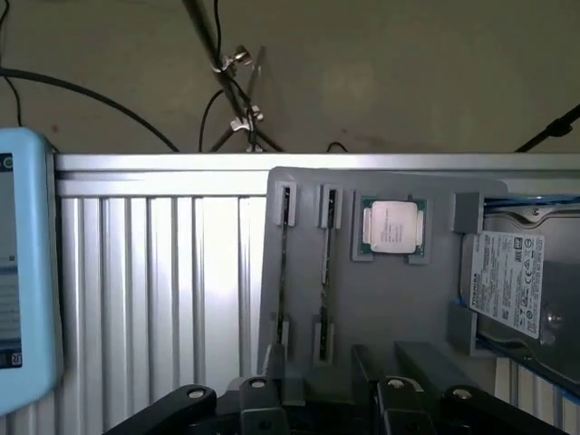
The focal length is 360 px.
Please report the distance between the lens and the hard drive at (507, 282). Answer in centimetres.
Approximately 23.8 cm.
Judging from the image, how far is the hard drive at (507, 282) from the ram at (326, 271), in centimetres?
Approximately 12.9 cm.
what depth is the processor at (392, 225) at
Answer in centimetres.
Approximately 29.0 cm.
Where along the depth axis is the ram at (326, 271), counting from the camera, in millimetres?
Approximately 294 mm.
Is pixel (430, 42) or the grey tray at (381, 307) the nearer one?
The grey tray at (381, 307).
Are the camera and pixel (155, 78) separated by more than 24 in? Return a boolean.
True
